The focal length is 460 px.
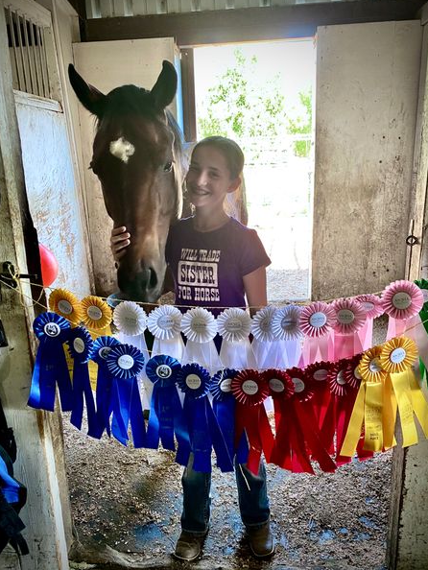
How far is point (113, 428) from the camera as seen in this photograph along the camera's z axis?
158 centimetres

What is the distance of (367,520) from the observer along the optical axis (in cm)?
204

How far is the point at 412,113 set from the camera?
421cm

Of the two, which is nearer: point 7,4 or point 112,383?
point 112,383

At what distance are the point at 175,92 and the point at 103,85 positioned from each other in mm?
1584

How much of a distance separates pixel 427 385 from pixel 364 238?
332 centimetres

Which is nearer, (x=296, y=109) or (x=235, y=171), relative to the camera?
(x=235, y=171)

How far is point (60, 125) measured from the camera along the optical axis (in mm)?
3308

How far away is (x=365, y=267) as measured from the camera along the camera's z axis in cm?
458

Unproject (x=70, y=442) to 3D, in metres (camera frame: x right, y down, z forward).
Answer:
(-0.86, 0.95, 2.75)

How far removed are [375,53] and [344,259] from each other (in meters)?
1.83

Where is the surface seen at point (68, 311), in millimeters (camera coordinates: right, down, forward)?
(-495, 90, 1573)

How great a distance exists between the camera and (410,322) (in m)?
1.41

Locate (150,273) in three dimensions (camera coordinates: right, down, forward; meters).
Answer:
(-0.27, -0.05, 1.96)

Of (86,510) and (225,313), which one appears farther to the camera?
(86,510)

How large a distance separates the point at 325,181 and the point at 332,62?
103 cm

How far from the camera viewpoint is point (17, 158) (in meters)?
1.49

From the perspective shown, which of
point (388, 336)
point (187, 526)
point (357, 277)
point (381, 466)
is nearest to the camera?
point (388, 336)

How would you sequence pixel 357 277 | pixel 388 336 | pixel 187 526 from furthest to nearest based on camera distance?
pixel 357 277 → pixel 187 526 → pixel 388 336

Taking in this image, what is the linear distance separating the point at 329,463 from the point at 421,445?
0.98ft

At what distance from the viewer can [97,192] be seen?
9.82ft

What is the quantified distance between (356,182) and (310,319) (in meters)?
3.37

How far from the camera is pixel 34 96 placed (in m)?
3.20
